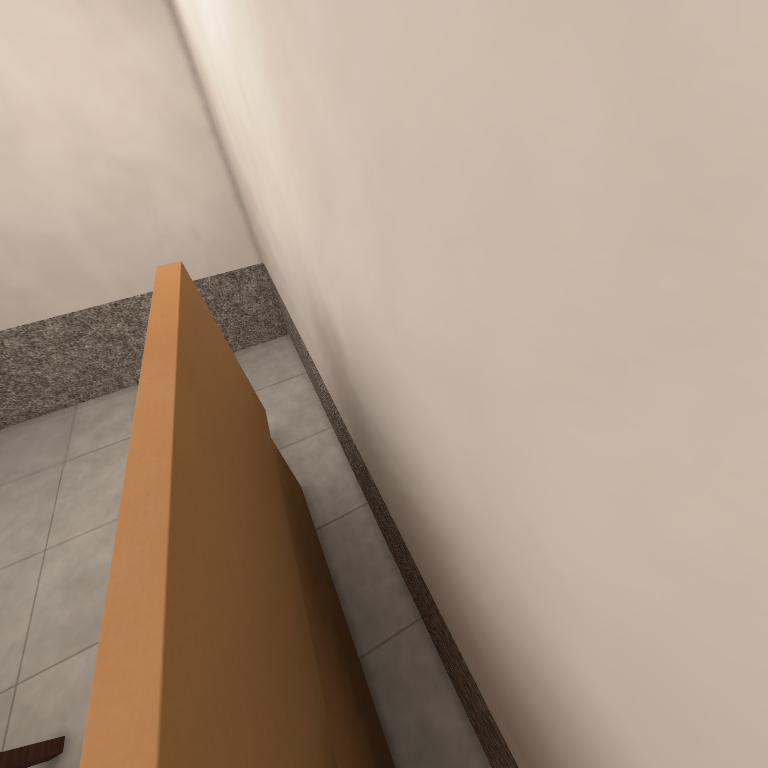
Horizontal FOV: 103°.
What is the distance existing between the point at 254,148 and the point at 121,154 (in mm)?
1439

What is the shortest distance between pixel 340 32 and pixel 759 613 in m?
0.449

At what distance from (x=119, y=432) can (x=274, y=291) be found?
150.8cm

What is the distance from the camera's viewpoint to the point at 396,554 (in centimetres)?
139.8

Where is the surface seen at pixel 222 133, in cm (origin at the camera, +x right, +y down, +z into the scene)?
(-77.6, -120.4, 147.2)

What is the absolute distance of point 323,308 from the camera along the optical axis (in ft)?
2.549

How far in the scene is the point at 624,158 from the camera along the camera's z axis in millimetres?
114

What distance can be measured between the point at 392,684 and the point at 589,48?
71.94 inches

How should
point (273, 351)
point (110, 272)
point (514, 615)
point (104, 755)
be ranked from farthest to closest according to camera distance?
point (273, 351) → point (110, 272) → point (514, 615) → point (104, 755)

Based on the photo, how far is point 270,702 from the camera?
0.383 meters

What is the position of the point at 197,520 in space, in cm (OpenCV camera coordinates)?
(-21.8, 16.0, 35.8)

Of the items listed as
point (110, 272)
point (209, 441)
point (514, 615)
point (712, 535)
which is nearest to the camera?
point (712, 535)

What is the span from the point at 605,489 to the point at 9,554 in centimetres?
281.2

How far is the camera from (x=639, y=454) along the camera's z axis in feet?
0.498

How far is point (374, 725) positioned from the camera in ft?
3.516

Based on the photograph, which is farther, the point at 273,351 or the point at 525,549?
the point at 273,351

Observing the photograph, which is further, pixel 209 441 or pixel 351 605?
pixel 351 605

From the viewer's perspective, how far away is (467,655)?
0.753 m

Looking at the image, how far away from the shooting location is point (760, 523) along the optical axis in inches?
4.63

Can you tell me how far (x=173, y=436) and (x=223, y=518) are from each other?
5.60 inches

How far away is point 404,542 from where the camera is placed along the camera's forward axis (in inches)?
40.09

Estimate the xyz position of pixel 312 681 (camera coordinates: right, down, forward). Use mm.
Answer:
(-134, 556, 572)

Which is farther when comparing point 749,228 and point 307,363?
point 307,363
